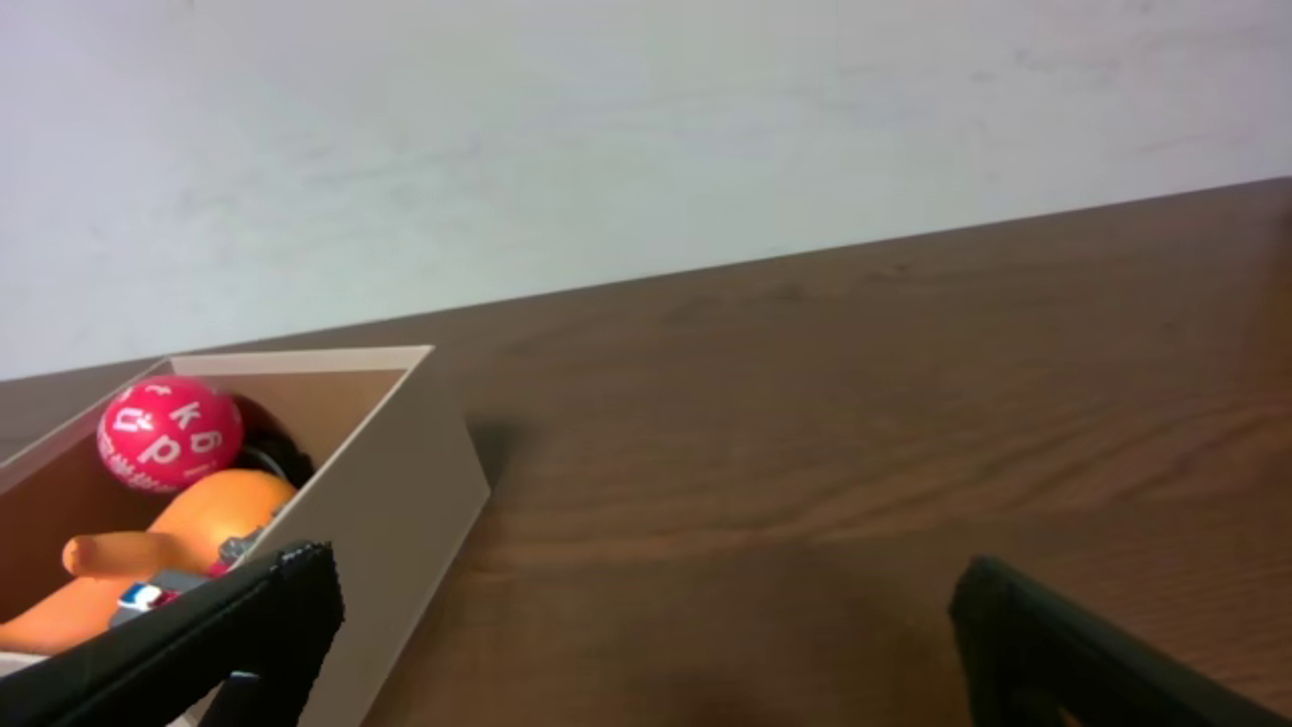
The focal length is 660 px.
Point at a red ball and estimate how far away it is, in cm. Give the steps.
Pixel: (172, 421)
Opposite edges: (169, 376), (169, 491)
Apparent span = 491 - 376 = 115 px
Physical span ~ 6.1 cm
Distance from the camera = focal length * physical span / apparent span = 660 * 6.1 / 115 = 35.0 cm
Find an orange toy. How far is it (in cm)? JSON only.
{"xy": [227, 505], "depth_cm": 32.3}
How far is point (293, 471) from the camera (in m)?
0.394
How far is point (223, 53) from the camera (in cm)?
52.2
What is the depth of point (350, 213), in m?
0.588
